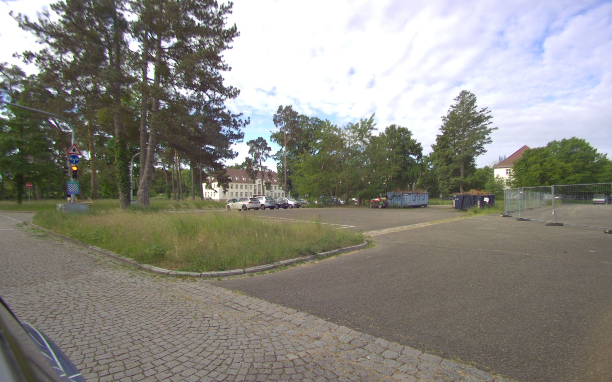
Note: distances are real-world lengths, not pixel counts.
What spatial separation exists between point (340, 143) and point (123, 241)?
3215 centimetres

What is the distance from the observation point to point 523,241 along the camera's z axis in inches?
400

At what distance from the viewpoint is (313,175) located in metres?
39.1

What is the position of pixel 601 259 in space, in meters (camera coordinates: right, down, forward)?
(6.95, 1.57, 7.36)

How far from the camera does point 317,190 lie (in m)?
42.4

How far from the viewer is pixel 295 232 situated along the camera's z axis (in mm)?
9822

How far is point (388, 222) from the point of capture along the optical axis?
1753cm

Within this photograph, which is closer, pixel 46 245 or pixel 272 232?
pixel 272 232

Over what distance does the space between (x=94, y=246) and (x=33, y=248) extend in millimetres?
1778

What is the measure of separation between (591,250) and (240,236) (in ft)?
31.1

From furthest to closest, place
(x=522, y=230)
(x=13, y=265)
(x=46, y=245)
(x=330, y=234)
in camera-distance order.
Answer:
1. (x=522, y=230)
2. (x=46, y=245)
3. (x=330, y=234)
4. (x=13, y=265)

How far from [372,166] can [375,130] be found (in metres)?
4.01

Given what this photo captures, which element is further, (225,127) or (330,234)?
(225,127)

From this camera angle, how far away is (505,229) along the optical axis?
45.9ft

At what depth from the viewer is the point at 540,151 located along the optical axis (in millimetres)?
65677

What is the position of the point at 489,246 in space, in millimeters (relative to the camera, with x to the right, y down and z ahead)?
(5474, 1612, 9238)

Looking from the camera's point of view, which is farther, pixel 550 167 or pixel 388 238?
pixel 550 167

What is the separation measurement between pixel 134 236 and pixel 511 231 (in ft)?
46.2

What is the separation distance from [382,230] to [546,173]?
67.9 m

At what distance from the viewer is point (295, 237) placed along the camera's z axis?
9376 millimetres

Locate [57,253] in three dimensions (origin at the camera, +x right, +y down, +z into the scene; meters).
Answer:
(-6.86, 1.75, 8.94)

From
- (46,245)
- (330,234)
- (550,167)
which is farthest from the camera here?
(550,167)

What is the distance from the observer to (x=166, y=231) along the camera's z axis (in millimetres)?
8858
